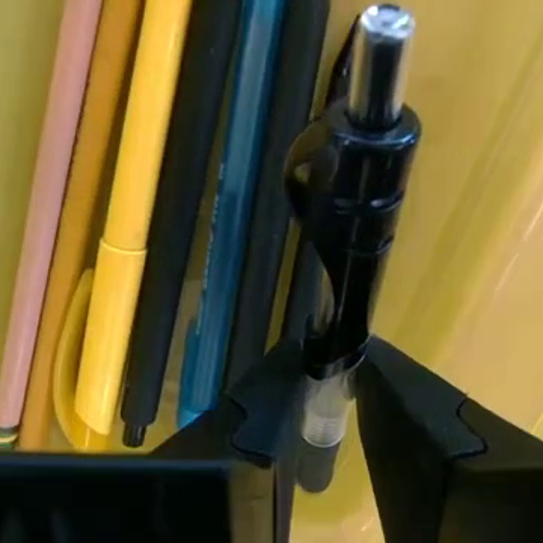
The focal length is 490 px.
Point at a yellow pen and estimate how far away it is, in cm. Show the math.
Position in the image: (119, 264)
Edges: (107, 209), (150, 217)
Apparent size = √((150 - 107)² + (217 - 209)²) = 44 px
True size ≈ 1.0 cm
Depth = focal length · true size / apparent size = 490 · 1.0 / 44 = 11.1 cm
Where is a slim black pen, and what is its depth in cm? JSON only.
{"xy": [199, 85], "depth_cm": 10.6}
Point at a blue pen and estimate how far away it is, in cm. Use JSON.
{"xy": [207, 341], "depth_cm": 12.7}
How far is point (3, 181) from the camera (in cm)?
11.2
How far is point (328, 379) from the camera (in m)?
0.10
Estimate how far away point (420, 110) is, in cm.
12.1
